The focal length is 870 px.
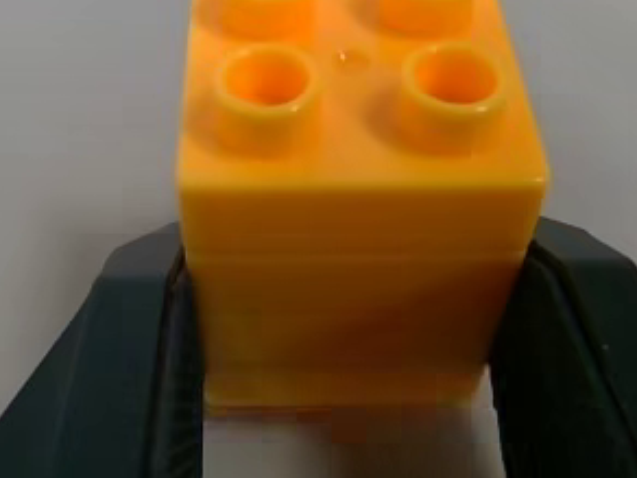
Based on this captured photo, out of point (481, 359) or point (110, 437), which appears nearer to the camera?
point (110, 437)

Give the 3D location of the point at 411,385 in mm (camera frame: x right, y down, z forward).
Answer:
(10, 16, 97)

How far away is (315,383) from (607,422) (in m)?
0.037

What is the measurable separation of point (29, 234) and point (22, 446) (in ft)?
0.187

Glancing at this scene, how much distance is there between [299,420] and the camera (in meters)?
0.095

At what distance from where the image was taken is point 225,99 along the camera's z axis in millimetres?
73

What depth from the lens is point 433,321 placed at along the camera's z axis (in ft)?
0.287

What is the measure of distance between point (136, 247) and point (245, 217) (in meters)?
0.020

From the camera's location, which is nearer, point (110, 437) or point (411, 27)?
point (110, 437)

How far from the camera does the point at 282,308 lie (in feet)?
0.278

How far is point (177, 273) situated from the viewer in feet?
0.272

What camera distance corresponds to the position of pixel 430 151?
75 mm

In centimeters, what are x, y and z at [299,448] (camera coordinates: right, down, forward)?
(-0.2, 2.2, 9.4)

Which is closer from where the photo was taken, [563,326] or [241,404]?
[563,326]

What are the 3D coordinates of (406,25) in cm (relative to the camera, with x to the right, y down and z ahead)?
(0.9, -2.1, 8.6)

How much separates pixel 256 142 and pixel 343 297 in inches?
0.75

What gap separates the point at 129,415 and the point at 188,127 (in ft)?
0.085

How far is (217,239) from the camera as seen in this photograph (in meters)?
0.076

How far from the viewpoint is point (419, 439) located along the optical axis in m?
0.095

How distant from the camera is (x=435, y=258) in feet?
0.260
